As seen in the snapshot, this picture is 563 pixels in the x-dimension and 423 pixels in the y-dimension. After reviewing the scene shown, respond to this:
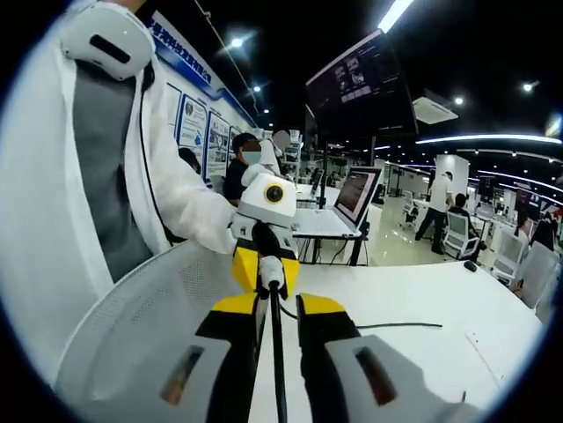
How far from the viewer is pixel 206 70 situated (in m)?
1.89

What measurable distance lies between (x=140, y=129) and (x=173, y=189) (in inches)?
5.19

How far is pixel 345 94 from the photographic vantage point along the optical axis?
601 millimetres

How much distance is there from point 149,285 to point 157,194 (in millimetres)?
180

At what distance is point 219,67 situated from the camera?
211.4 centimetres

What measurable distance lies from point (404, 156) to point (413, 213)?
2230 millimetres

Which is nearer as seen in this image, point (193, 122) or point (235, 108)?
point (193, 122)

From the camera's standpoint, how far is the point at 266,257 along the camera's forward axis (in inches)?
6.56

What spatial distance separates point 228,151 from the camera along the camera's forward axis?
3383mm

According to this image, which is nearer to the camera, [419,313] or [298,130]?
[419,313]

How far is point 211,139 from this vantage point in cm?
258.9

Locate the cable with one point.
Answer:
[275,352]

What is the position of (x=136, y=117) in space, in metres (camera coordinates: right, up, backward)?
(-0.228, 0.149, -0.195)

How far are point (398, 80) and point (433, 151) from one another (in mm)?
5974

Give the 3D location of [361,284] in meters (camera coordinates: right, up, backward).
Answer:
(0.275, -0.245, -0.559)

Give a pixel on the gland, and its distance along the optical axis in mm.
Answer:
[270, 271], 152 mm

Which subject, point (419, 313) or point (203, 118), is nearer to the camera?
point (419, 313)

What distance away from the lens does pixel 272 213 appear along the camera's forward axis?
0.25m

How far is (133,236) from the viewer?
8.37 inches
